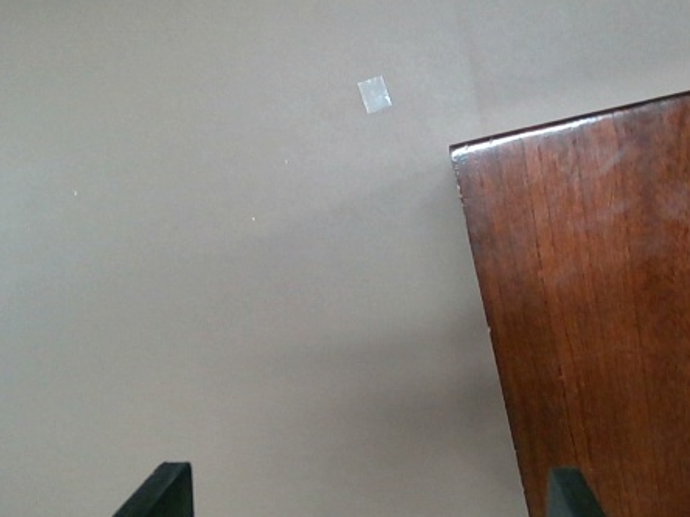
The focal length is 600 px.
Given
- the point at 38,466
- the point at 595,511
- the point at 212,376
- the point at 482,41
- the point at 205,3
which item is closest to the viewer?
the point at 595,511

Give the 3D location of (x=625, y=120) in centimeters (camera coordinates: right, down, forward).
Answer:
(16.1, -8.0, 32.9)

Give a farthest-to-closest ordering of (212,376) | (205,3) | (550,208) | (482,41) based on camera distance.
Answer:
1. (212,376)
2. (205,3)
3. (482,41)
4. (550,208)

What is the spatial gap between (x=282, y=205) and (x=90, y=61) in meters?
0.23

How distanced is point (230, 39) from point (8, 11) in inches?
8.75

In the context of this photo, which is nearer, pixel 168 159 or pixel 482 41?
pixel 482 41

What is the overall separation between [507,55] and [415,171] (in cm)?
13.5

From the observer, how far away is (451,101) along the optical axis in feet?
1.80

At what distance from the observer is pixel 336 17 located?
1.830 ft

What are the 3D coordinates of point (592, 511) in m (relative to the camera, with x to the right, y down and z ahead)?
(0.052, 0.053, 0.121)

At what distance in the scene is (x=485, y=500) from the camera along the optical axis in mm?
588

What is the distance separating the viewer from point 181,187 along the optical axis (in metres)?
0.60

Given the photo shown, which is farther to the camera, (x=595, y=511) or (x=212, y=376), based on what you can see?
(x=212, y=376)

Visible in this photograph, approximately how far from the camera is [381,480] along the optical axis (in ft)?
1.99

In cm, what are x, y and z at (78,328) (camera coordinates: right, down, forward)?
(-26.9, 7.1, 64.4)

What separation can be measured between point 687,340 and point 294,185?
0.37m

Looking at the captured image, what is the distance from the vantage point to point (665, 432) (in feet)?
1.13

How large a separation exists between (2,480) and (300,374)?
0.35m

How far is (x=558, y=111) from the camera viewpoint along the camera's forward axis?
1.744 feet

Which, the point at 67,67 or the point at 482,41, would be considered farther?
the point at 67,67

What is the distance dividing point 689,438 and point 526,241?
0.16 meters

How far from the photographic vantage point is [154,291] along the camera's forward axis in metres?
0.62

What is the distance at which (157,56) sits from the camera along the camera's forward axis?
593 mm
